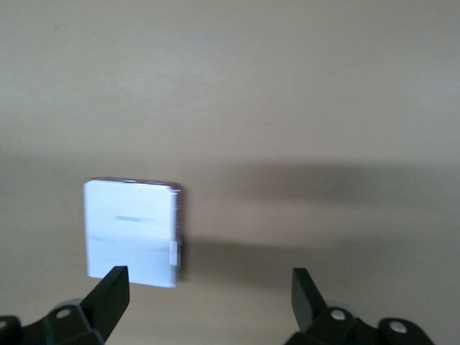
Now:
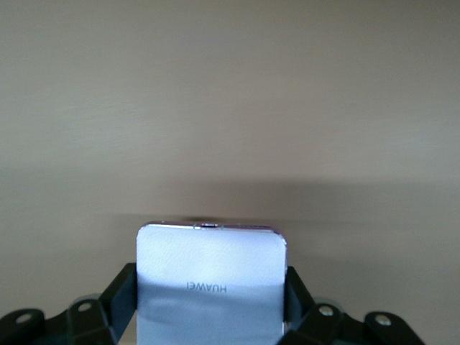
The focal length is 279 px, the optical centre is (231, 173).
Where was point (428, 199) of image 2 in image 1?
out of view
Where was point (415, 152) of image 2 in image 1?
out of view
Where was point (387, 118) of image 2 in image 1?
out of view
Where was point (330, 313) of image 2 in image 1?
on the gripper
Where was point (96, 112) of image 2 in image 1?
out of view
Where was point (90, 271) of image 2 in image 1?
[250, 120]
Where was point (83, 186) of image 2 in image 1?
[244, 40]
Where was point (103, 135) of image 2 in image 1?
out of view
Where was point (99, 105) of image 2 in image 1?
out of view
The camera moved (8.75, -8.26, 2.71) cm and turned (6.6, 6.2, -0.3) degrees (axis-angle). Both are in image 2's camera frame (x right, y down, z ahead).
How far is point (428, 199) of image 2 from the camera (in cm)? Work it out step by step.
Match in image 1: out of view, so can't triangulate
Depth ≈ 18.7 cm
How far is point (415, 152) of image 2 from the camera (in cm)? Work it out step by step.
Match in image 1: out of view, so can't triangulate
Depth ≈ 18.6 cm
